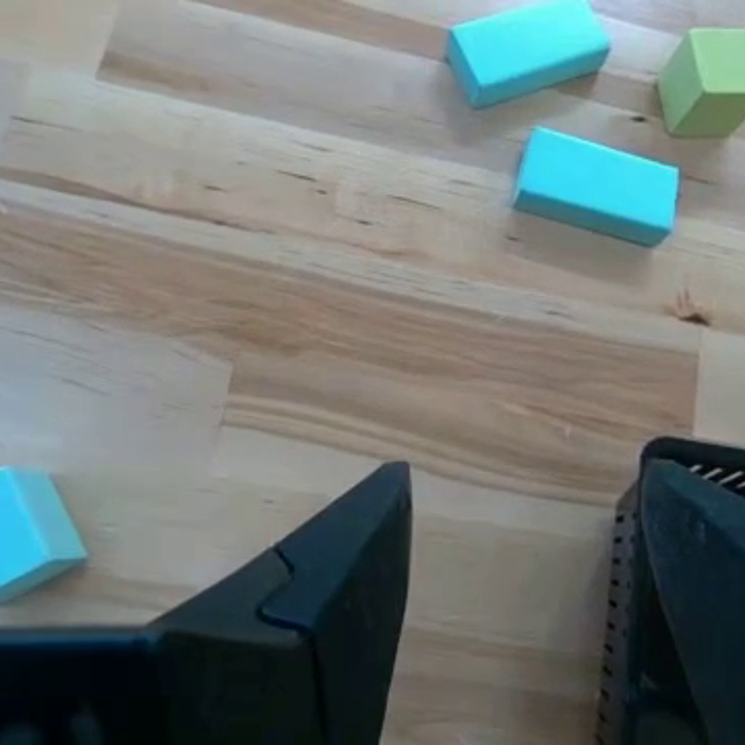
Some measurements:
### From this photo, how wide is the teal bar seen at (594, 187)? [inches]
1.3 in

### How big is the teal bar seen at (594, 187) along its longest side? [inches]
2.5 in

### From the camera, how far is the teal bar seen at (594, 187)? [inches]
10.2 in

